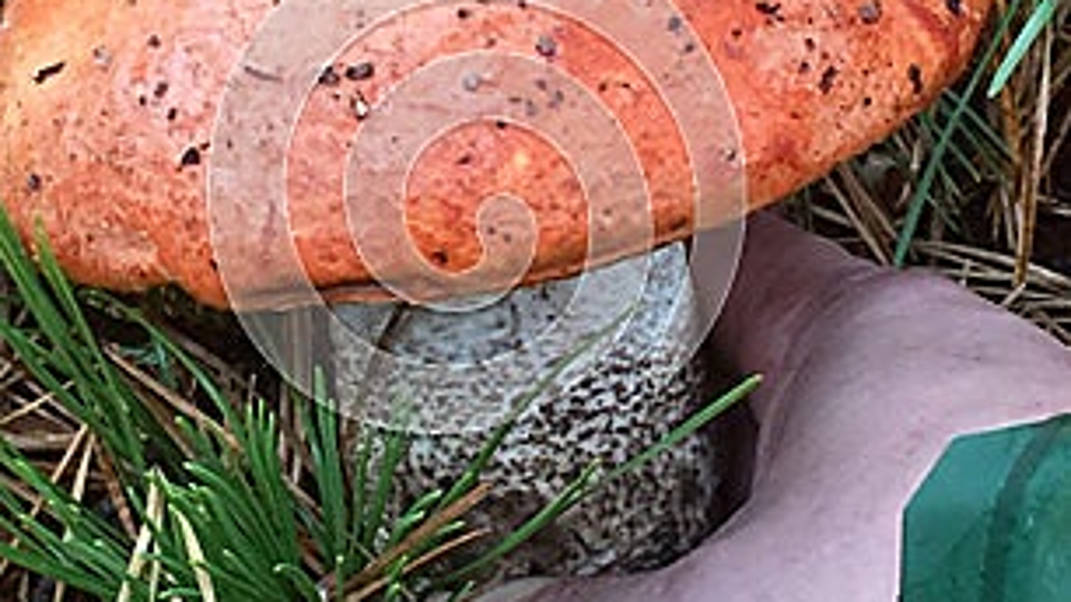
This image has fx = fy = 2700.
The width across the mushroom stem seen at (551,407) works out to 2 inches.
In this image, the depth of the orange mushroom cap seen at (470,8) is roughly 15 inches.
